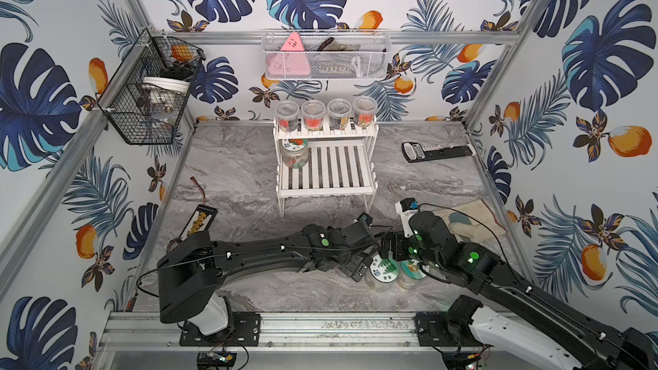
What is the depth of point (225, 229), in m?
0.944
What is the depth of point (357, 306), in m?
0.801
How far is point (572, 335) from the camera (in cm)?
44.4
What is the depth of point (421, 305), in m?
0.806
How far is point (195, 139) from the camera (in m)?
1.200
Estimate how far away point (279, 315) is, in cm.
79.4
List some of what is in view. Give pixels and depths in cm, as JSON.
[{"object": "clear seed container dark seeds", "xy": [338, 110], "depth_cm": 80.1}, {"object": "clear seed container front", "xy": [313, 111], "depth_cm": 79.8}, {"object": "pink triangular packet", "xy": [292, 60], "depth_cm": 96.2}, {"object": "black wire basket", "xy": [144, 104], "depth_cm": 94.6}, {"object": "white bowl in basket", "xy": [159, 87], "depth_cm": 79.9}, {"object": "aluminium mounting rail", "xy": [280, 329], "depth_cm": 77.1}]
